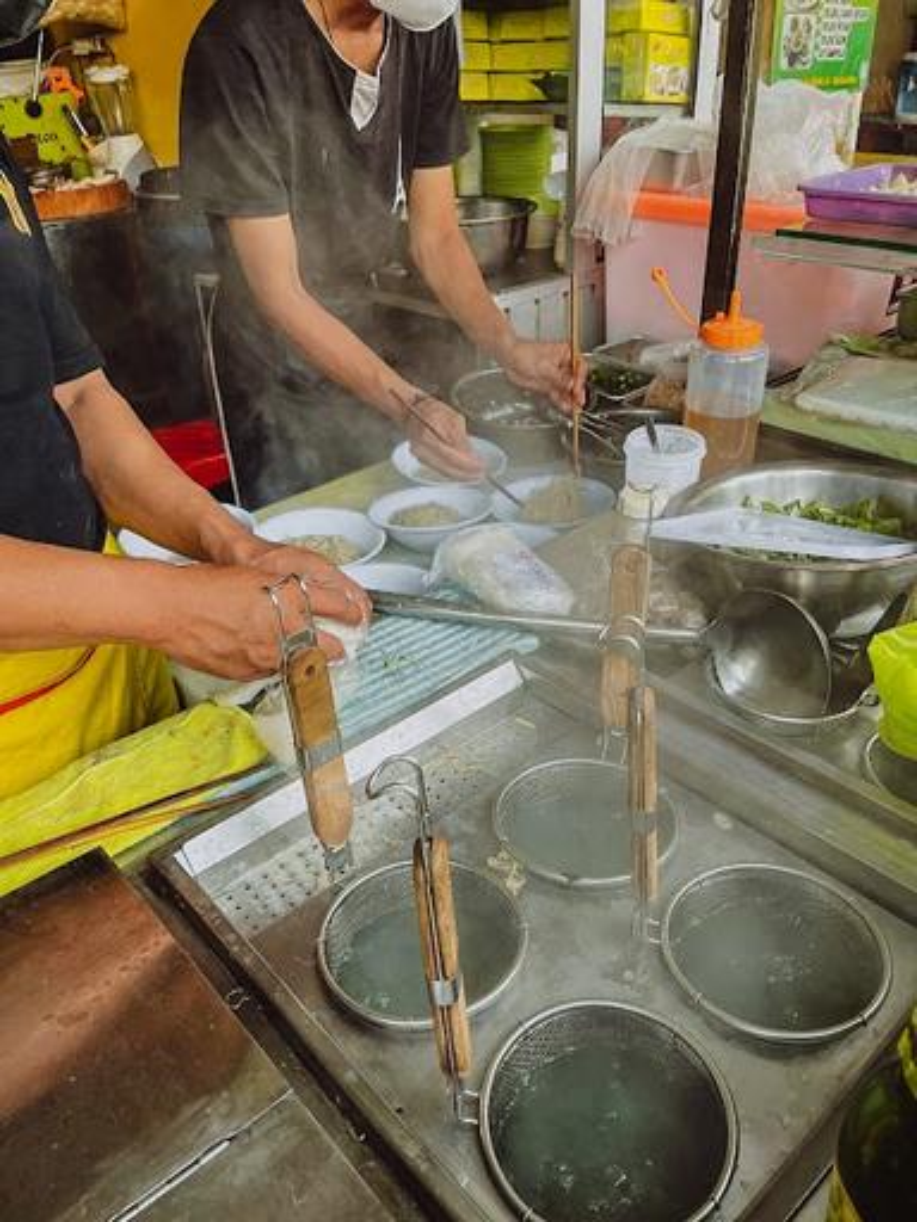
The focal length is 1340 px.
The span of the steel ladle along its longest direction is 0.4 m.
